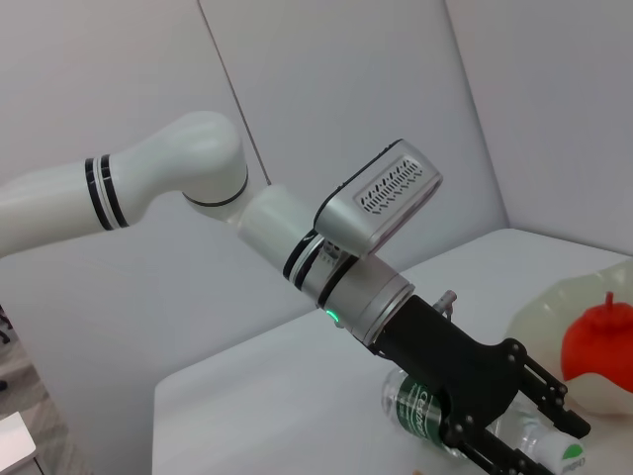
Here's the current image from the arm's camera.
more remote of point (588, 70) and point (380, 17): point (380, 17)
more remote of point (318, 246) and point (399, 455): point (399, 455)
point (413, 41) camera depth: 0.901 m
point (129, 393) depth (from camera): 0.879 m
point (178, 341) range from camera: 0.886 m
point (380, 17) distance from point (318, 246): 0.577 m
